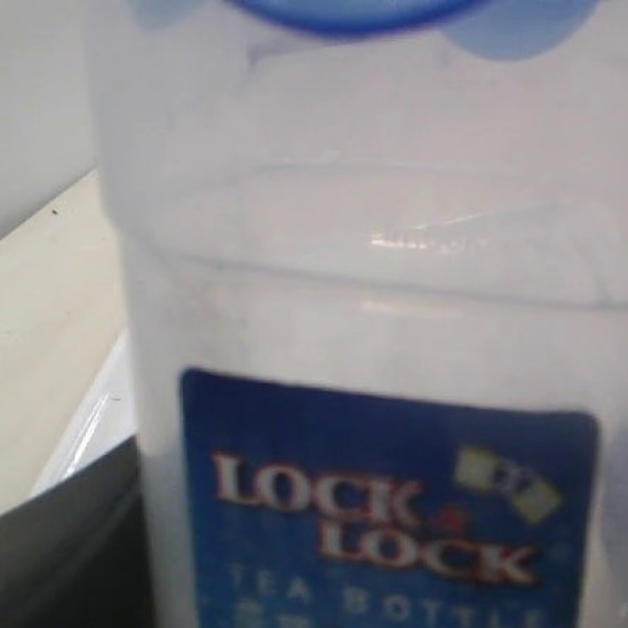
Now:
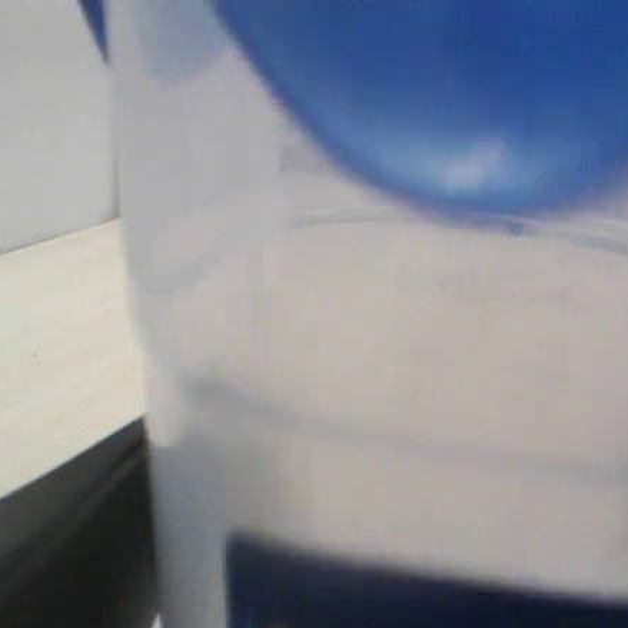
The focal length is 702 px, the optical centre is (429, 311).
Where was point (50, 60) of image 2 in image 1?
[50, 23]
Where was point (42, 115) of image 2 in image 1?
[61, 67]
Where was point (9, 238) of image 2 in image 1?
[76, 166]
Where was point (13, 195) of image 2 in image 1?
[66, 134]
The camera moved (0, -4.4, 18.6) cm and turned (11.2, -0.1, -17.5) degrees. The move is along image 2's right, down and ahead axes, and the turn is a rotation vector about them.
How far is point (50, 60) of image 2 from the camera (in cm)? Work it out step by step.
Same point in image 1: (50, 23)
Lens distortion: small
With the camera's turn undone = (50, 23) rotated by (-11.2, 0.1, 17.5) degrees = (155, 81)
Parallax in x = 155 - 50 = 105 px
Pixels from centre = 155 - 429 = -274 px
Depth = (focal length * move right - pixels from centre * move ahead) / parallax = (702 * 0 - (-274) * 18.6) / 105 = (0 - (-5096.4)) / 105 = 5096.4 / 105 = 48.5 cm
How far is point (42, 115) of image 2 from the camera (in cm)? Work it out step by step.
Same point in image 1: (61, 67)
Lens distortion: small
With the camera's turn undone = (61, 67) rotated by (-11.2, 0.1, 17.5) degrees = (149, 120)
Parallax in x = 149 - 42 = 107 px
Pixels from centre = 149 - 429 = -280 px
Depth = (focal length * move right - pixels from centre * move ahead) / parallax = (702 * 0 - (-280) * 18.6) / 107 = (0 - (-5208)) / 107 = 5208 / 107 = 48.7 cm
